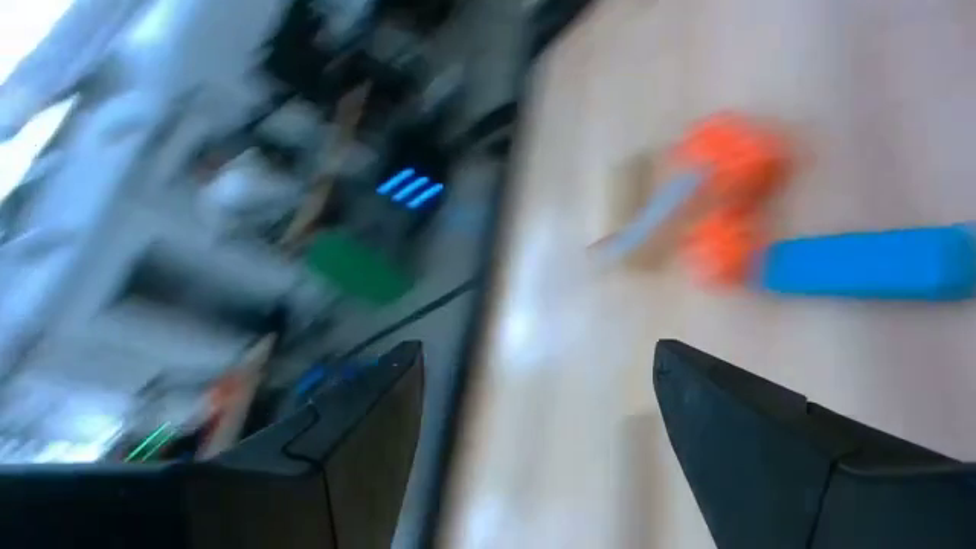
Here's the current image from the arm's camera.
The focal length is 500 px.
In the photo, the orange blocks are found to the right of the gripper.
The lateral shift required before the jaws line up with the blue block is 138 mm right.
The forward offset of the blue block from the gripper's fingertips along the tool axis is 87 mm.
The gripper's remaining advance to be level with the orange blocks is 165 mm.
